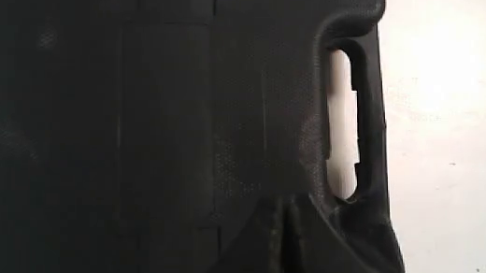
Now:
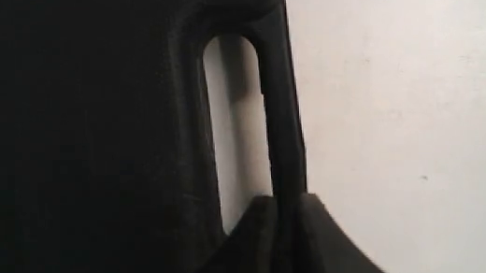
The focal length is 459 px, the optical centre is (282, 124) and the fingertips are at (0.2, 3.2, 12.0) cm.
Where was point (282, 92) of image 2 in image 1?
[374, 87]
